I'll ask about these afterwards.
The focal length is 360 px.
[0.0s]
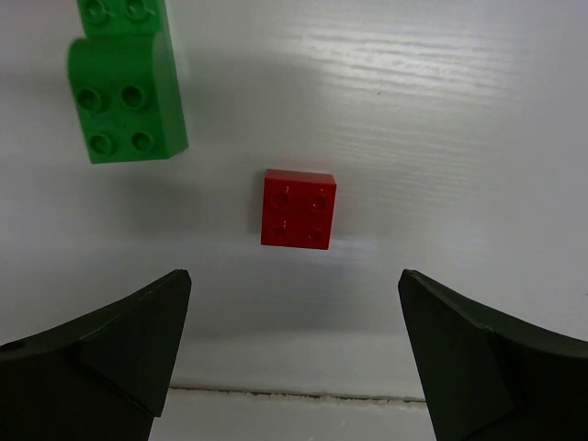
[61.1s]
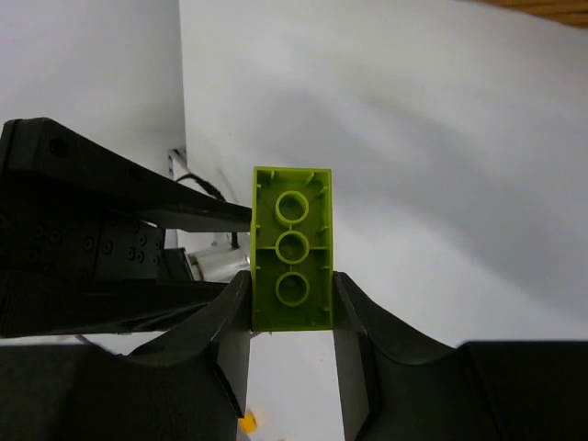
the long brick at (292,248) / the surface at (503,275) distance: 6.7 inches
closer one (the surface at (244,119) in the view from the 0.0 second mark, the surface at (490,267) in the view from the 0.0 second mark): the surface at (244,119) in the view from the 0.0 second mark
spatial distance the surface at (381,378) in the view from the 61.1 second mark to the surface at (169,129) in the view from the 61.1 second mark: 30.9 inches
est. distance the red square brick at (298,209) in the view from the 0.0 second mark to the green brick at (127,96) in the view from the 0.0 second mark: 3.1 inches
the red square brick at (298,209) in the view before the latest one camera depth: 6.2 inches
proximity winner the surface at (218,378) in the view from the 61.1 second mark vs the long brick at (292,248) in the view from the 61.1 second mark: the surface at (218,378) in the view from the 61.1 second mark
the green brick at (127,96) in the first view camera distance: 5.1 inches
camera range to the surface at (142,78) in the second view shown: 26.4 inches
